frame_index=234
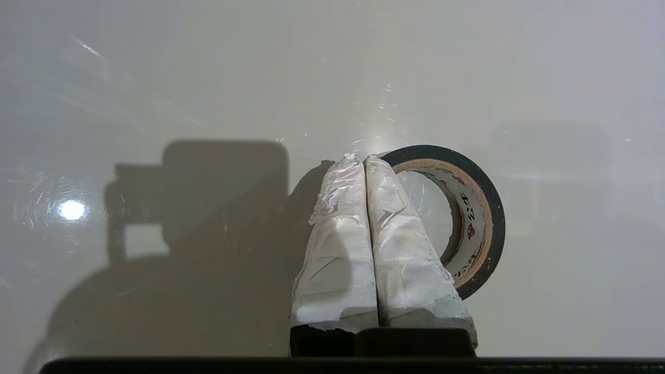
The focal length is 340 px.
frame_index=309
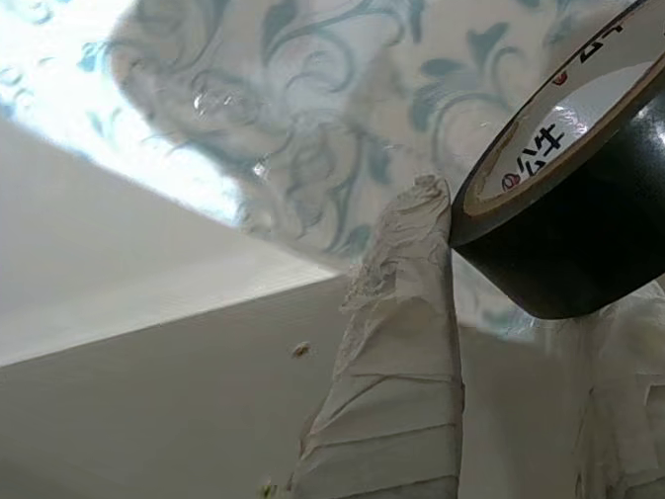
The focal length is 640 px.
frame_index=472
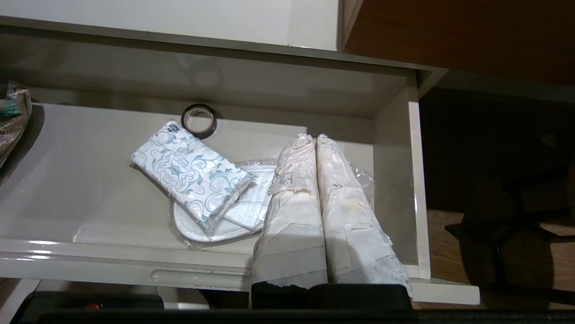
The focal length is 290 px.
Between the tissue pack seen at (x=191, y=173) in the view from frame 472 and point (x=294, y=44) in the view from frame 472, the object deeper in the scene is the tissue pack seen at (x=191, y=173) in the view from frame 472.
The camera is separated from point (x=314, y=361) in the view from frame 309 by 0.276 metres.
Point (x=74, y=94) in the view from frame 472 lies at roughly 0.538 metres from the camera.
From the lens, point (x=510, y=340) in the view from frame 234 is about 0.218 metres away.
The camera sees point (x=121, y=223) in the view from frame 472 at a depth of 0.483 metres.
